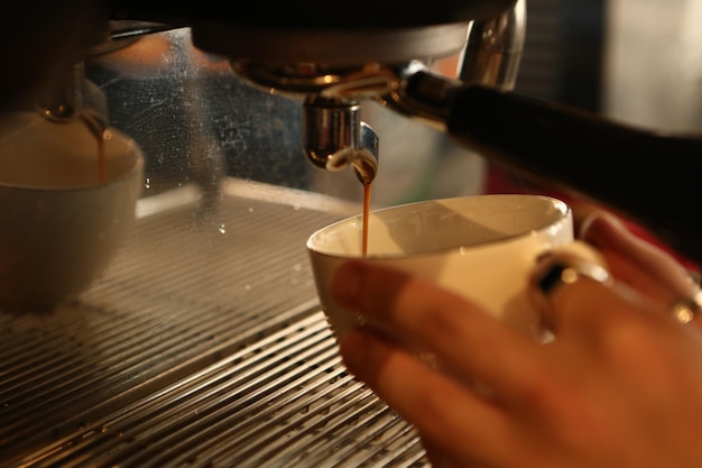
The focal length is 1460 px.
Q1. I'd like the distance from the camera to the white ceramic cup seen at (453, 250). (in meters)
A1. About 0.472m.

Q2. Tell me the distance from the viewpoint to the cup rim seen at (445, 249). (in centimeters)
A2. About 50.6cm.

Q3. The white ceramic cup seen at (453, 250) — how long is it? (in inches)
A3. About 3.9in.

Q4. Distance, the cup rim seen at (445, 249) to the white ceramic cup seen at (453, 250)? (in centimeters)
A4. About 3.4cm.

